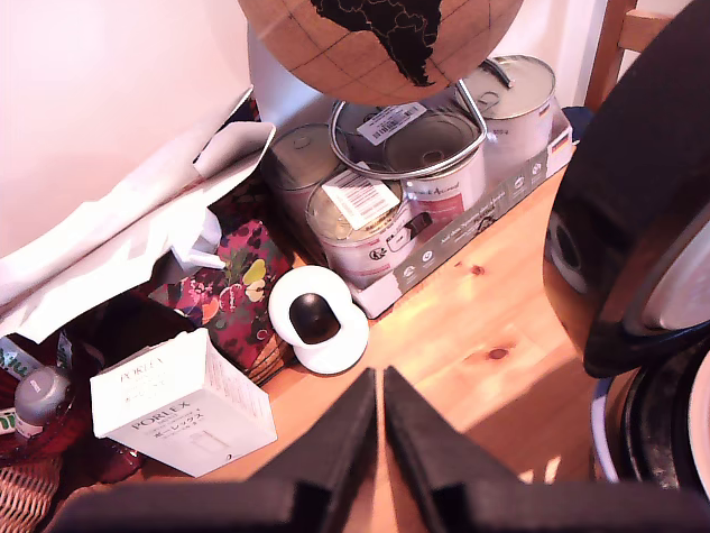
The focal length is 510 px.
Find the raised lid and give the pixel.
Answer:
[635,198]

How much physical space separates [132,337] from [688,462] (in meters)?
0.420

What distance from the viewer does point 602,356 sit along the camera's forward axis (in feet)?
0.722

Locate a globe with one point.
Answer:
[383,42]

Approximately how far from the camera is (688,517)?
0.168 ft

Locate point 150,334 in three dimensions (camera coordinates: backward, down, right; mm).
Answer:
(-457, 61, -182)

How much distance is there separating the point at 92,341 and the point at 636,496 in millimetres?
495

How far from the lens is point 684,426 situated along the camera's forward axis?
0.782 ft

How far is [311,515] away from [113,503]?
23 millimetres

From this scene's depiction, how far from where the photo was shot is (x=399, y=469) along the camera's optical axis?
0.102 metres

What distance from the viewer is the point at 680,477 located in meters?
0.232

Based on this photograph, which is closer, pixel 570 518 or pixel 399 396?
pixel 570 518

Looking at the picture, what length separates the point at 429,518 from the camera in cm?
7.6

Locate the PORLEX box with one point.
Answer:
[181, 405]

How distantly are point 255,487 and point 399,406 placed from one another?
52 mm

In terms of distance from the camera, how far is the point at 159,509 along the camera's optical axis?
55mm

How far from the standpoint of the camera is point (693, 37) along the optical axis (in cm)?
13.3

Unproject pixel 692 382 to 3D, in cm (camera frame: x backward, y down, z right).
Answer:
(-24.7, 5.6, 16.4)
